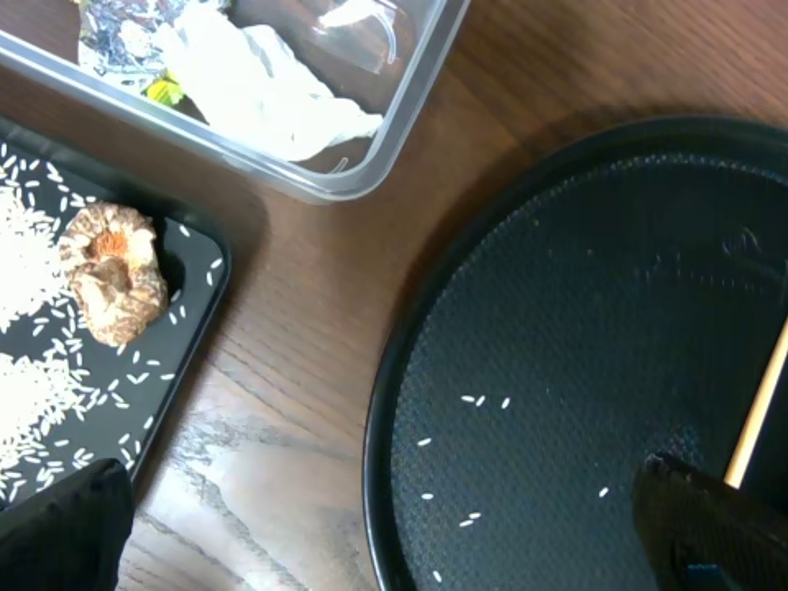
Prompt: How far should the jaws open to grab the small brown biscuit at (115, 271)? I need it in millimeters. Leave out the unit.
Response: 40

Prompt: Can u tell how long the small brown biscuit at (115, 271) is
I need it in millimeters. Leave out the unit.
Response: 64

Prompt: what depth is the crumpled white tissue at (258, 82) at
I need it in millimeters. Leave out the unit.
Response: 242

